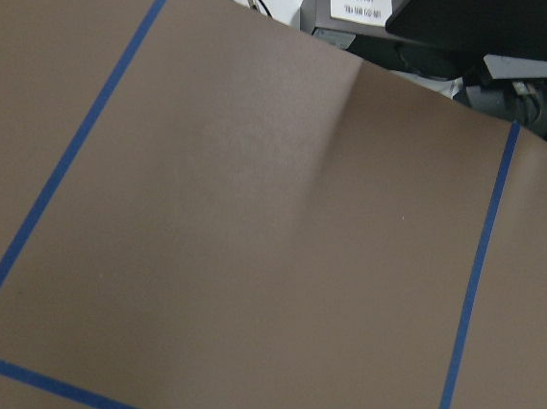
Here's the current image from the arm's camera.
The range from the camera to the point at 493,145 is 48.0 cm.
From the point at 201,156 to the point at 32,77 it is 16.4 cm.
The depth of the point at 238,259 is 39.4 cm.
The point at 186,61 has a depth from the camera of 42.3 cm.
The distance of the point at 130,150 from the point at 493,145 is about 37.5 cm.
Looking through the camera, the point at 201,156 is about 40.6 cm away.
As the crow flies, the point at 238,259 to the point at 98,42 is 24.0 cm.
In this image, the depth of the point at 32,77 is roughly 38.7 cm.
